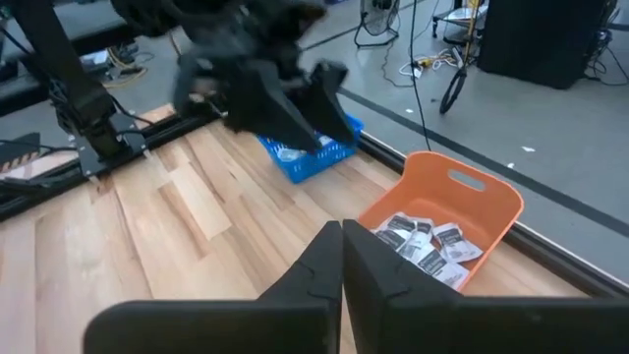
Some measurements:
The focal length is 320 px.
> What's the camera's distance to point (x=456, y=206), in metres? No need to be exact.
0.42 m from the camera.
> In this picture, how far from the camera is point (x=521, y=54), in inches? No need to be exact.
83 in, roughly.
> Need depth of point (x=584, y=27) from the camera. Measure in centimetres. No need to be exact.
Around 180 cm.
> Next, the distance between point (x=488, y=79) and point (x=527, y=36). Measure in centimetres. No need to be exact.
33 cm
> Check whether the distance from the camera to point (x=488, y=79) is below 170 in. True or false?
true
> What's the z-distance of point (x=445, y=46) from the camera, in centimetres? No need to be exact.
Roughly 273 cm.
